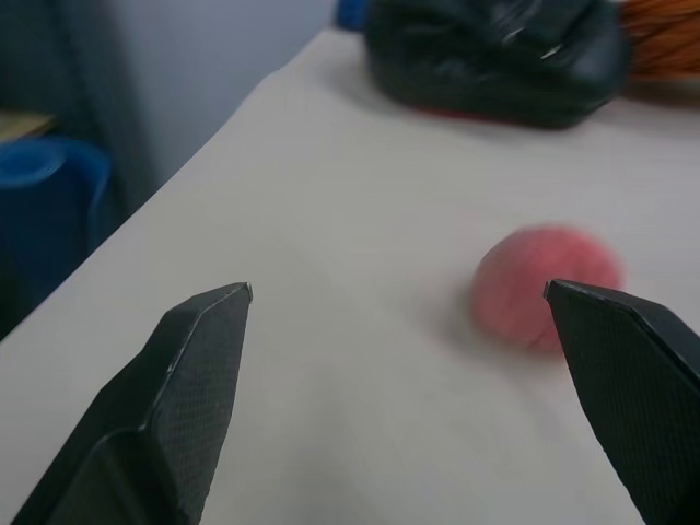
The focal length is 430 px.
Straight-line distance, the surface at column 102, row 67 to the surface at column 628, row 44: 929 millimetres.
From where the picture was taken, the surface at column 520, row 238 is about 184 millimetres away.
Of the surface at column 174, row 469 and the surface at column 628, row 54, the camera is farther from the surface at column 628, row 54.
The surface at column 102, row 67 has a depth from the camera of 877 millimetres.
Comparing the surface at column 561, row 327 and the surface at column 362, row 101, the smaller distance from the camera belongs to the surface at column 561, row 327.
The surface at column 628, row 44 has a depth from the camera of 379 millimetres.
